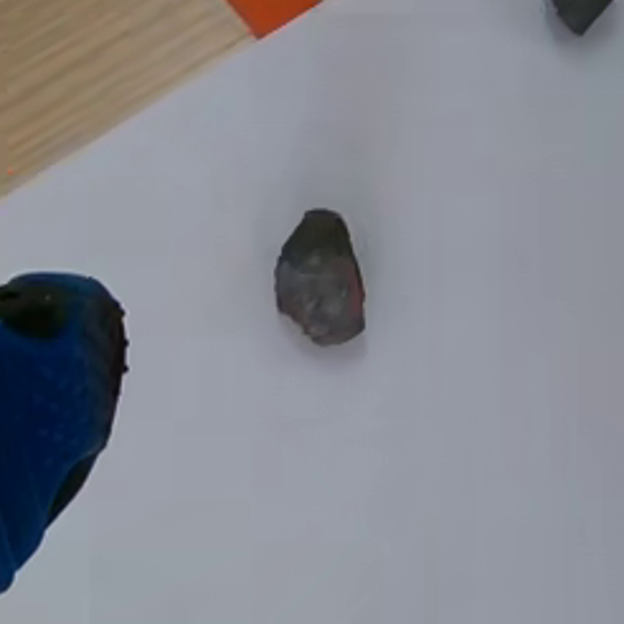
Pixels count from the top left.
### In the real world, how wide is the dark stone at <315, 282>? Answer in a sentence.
It measures about 0.018 meters.

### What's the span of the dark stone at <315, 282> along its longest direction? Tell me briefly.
About 0.029 meters, I think.

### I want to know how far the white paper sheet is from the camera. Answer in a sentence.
Its depth is about 0.214 meters.

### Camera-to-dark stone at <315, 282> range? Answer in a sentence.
It's about 0.212 meters away.

